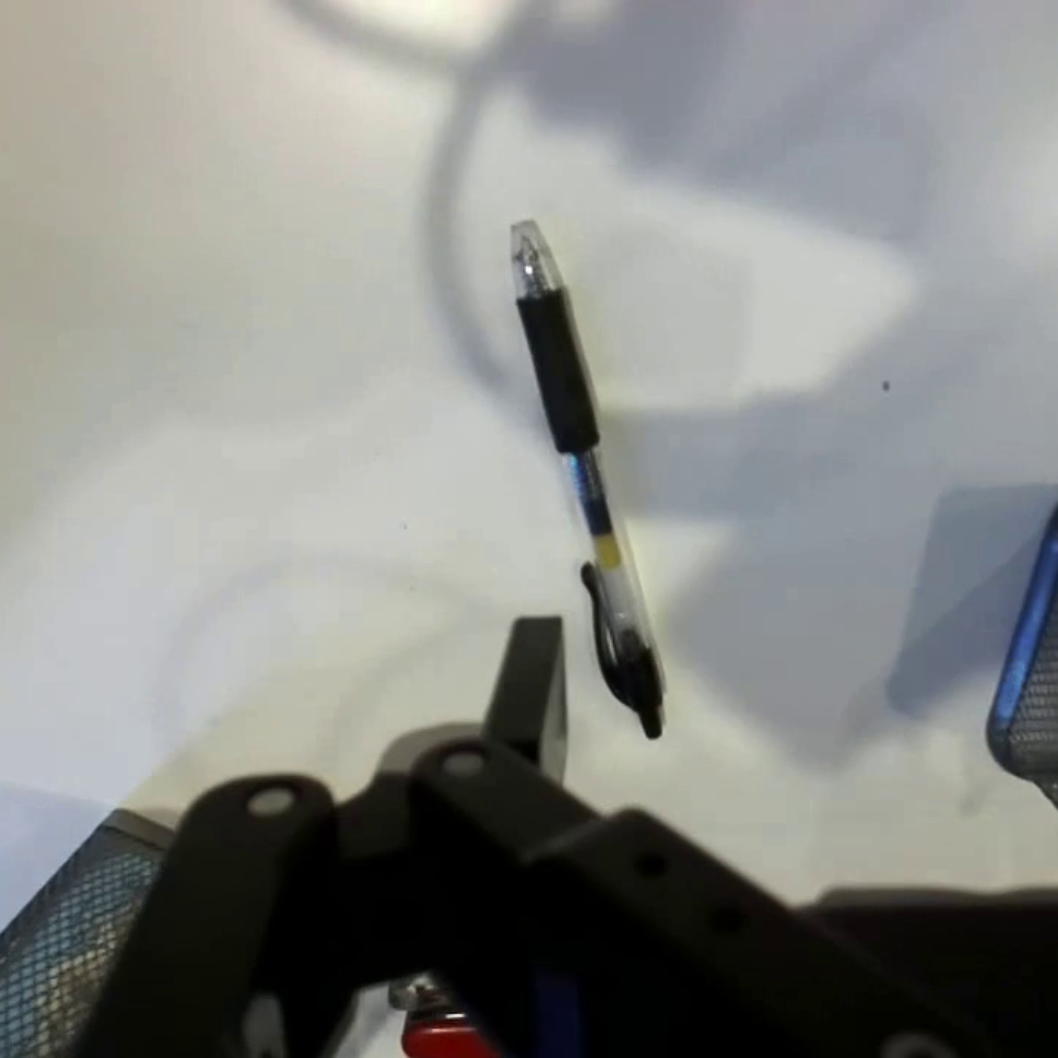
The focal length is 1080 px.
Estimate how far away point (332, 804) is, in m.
0.11
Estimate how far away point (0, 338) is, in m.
0.26
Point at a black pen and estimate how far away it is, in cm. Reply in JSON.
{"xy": [622, 634], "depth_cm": 29.0}
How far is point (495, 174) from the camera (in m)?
0.25
